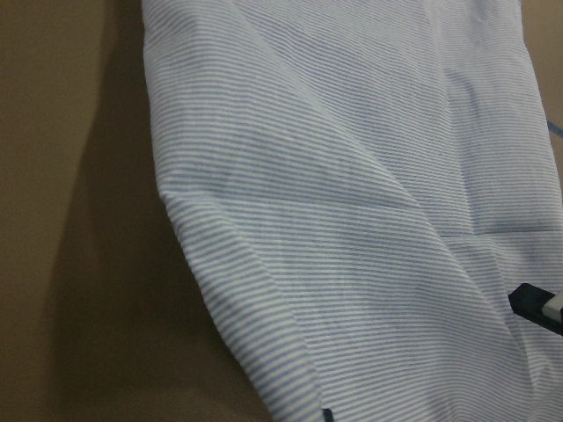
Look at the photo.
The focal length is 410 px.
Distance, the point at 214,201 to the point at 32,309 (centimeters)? 8.4
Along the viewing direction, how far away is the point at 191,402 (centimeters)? 18.6
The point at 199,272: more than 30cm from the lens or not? Nope.
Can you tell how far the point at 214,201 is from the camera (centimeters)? 17.4
